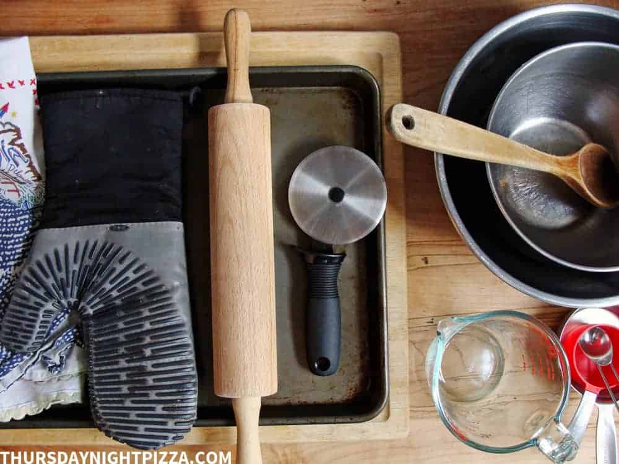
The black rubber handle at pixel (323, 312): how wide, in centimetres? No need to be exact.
I'd put it at 3 centimetres.

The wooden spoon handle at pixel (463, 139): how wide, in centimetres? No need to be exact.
I'd put it at 3 centimetres.

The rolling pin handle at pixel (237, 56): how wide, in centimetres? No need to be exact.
I'd put it at 2 centimetres.

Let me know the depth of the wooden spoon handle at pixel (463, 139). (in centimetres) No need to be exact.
I'd say 69 centimetres.

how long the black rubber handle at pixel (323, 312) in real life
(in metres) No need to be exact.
around 0.12 metres

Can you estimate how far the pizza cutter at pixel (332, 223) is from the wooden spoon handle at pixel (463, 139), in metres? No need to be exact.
roughly 0.16 metres

